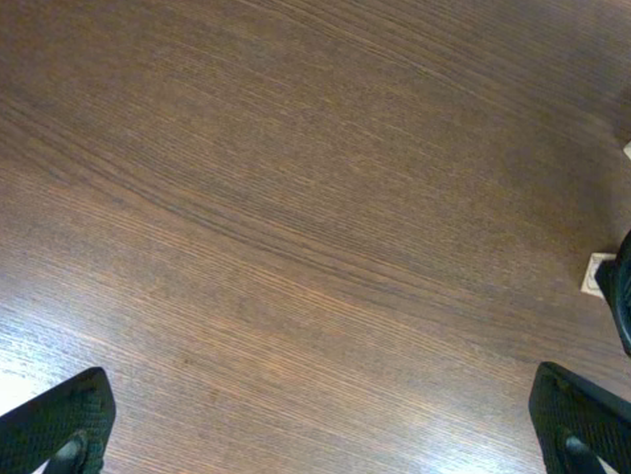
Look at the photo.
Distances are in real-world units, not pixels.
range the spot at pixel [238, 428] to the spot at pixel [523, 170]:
29 centimetres.
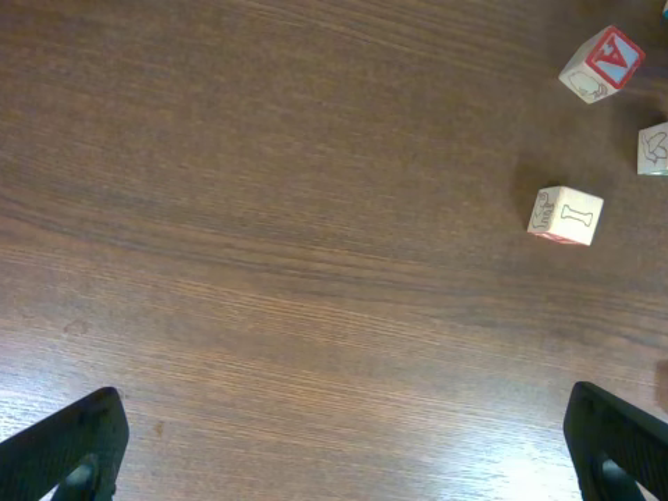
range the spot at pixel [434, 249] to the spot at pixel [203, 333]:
16 centimetres.
